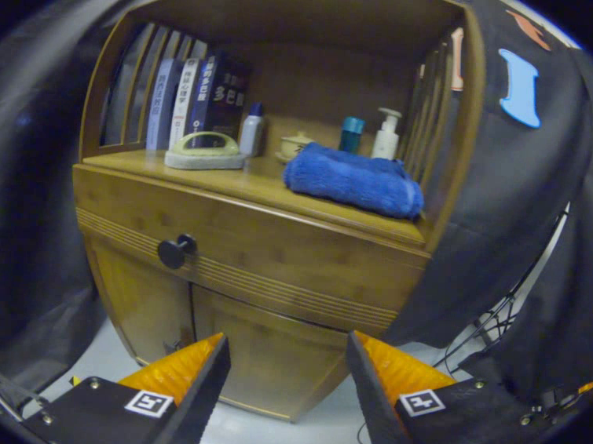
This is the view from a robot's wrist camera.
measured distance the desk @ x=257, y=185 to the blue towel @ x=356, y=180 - 122 mm
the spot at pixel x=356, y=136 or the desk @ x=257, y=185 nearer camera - the desk @ x=257, y=185
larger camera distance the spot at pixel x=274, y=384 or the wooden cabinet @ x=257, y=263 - the spot at pixel x=274, y=384
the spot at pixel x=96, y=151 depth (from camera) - 345 mm
